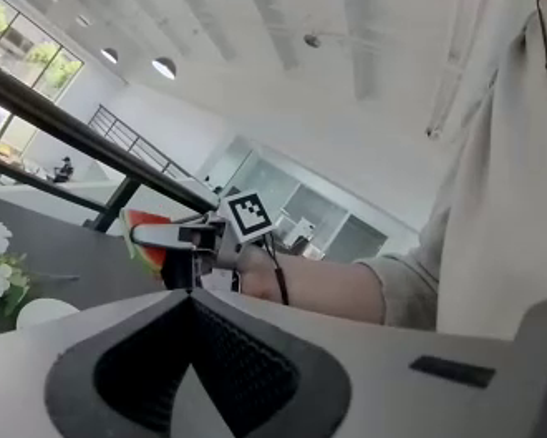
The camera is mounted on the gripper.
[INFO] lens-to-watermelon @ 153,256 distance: 0.299 m
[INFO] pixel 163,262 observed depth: 0.312 m
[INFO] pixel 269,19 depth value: 3.057 m
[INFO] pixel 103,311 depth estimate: 0.062 m
